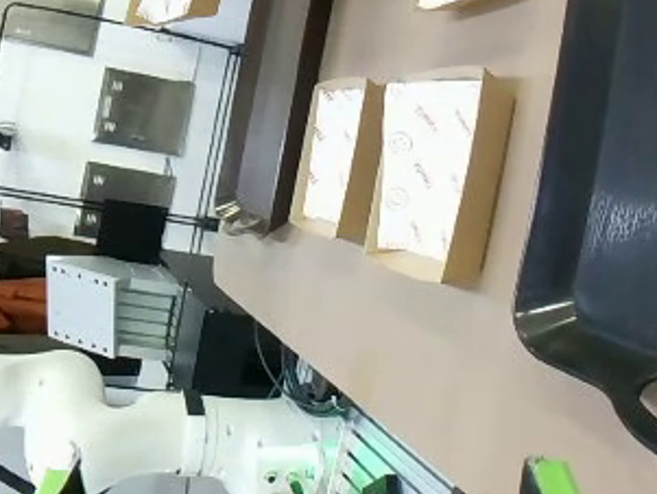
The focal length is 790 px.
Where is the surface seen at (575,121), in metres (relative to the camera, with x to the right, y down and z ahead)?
(0.136, -0.069, 0.418)

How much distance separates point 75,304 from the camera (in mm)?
2063

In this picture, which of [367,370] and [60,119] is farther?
[60,119]

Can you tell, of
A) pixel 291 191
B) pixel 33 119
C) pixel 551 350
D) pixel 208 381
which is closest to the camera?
pixel 551 350

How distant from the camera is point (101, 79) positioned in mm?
4230

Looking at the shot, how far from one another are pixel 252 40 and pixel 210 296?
96.7cm

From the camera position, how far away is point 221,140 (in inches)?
177.40

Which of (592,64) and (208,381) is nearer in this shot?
(592,64)

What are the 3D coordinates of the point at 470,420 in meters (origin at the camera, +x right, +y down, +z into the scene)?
(0.093, 0.113, 0.503)

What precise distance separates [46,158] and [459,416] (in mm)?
4059

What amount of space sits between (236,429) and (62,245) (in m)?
3.092

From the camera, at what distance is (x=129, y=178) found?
4363 mm

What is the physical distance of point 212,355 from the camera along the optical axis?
184.1 centimetres

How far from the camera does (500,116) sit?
1.670 ft

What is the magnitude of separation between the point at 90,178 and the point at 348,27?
3720mm

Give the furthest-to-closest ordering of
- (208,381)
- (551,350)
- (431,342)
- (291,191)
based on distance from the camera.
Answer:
(208,381) > (291,191) > (431,342) > (551,350)

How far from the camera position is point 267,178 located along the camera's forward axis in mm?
990

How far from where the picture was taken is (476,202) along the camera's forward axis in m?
0.513

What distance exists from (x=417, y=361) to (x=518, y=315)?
16.9 cm

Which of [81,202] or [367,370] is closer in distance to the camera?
[367,370]

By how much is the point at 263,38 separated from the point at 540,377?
78.5cm

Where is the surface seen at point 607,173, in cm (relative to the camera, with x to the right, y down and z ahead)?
(15.0, -3.9, 40.6)

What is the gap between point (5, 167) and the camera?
409.2cm
